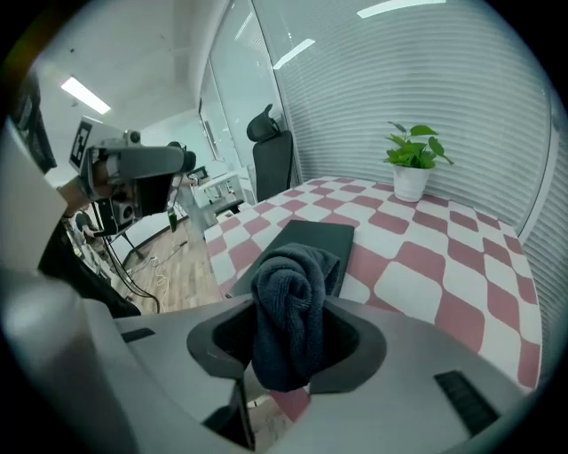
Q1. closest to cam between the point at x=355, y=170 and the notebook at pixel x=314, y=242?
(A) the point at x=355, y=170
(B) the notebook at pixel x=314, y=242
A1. (B) the notebook at pixel x=314, y=242

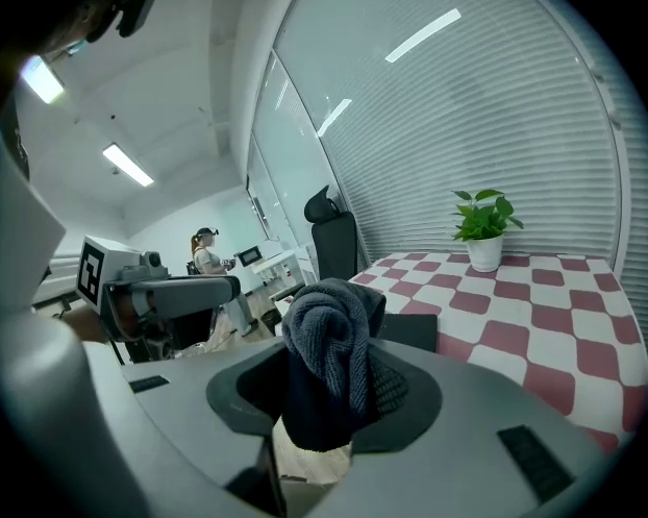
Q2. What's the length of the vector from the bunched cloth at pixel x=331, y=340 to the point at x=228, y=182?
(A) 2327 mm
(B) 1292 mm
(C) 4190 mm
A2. (C) 4190 mm

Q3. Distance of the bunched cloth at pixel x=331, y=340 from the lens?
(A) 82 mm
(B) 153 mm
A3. (A) 82 mm

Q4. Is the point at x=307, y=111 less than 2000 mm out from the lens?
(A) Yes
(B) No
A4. (A) Yes

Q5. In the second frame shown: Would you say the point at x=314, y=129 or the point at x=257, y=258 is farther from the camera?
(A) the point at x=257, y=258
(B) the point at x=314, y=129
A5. (A) the point at x=257, y=258

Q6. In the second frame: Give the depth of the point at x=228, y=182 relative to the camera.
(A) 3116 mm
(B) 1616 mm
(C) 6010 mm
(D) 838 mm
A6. (A) 3116 mm

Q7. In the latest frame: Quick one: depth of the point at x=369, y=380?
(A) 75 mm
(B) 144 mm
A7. (A) 75 mm

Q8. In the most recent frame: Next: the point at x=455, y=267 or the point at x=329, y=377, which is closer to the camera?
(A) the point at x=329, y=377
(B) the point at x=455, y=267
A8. (A) the point at x=329, y=377

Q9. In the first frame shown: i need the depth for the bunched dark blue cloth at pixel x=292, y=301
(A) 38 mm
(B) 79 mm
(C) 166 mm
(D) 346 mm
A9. (B) 79 mm

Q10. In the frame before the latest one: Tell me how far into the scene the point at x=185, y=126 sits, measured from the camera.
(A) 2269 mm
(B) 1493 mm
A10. (A) 2269 mm

